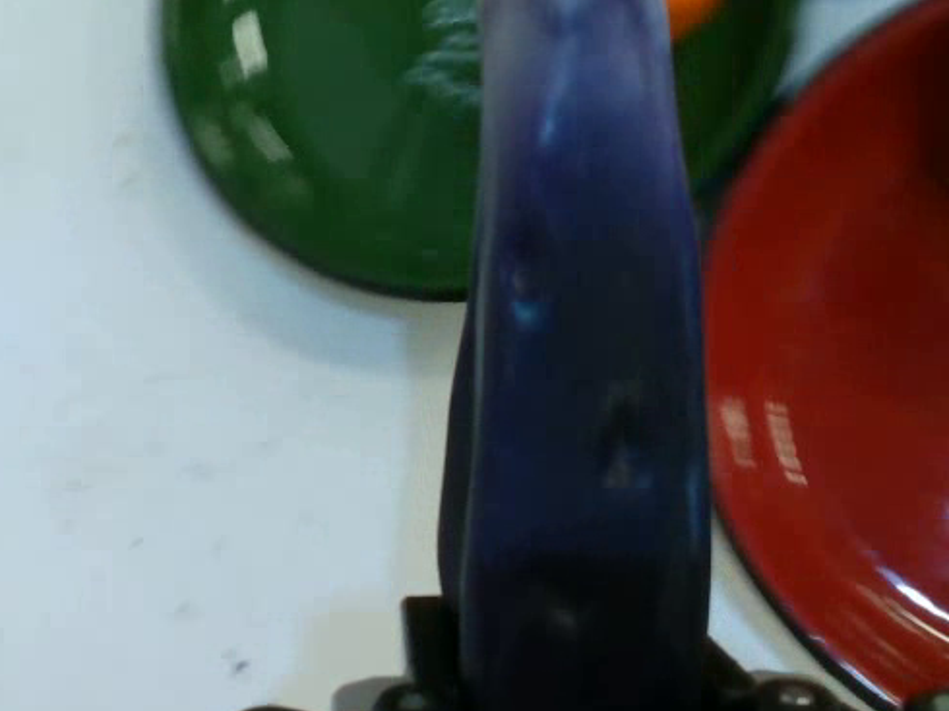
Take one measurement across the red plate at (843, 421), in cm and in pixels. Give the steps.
Physical span: about 17.5 cm
Edges: (826, 70), (826, 651)
Span in pixels = 651 - 70 = 581 px
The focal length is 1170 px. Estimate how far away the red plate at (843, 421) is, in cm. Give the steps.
Distance = focal length * physical span / span in pixels = 1170 * 17.5 / 581 = 35.2 cm
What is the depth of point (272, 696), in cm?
41.9
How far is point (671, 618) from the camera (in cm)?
14.0
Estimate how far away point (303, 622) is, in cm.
42.1
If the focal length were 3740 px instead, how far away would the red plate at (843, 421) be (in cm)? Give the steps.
Distance = focal length * physical span / span in pixels = 3740 * 17.5 / 581 = 112.7 cm
